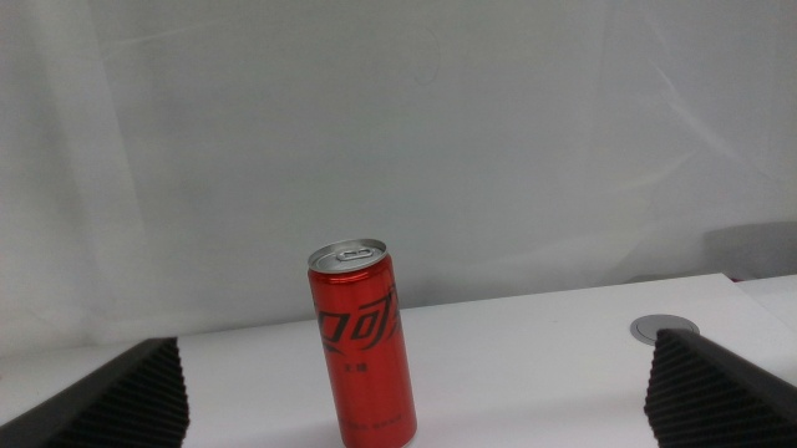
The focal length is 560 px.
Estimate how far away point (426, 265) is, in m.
0.620
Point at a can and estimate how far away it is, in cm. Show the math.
Pixel: (364, 342)
Opposite edges: (324, 351), (402, 339)
Span in pixels = √((402 − 324)² + (351 − 339)²) = 79 px
True span ≈ 5.2 cm
Distance from the camera = focal length × true span / span in pixels = 560 × 5.2 / 79 = 36.9 cm
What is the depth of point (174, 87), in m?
0.544
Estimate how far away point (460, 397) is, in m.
0.446
